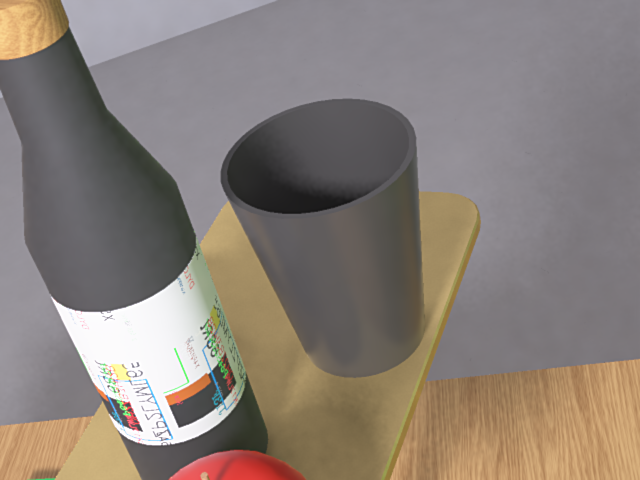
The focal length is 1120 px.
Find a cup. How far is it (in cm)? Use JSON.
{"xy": [344, 250], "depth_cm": 45.8}
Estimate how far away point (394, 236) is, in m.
0.468
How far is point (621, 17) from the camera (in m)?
2.600
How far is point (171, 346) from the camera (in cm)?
42.8
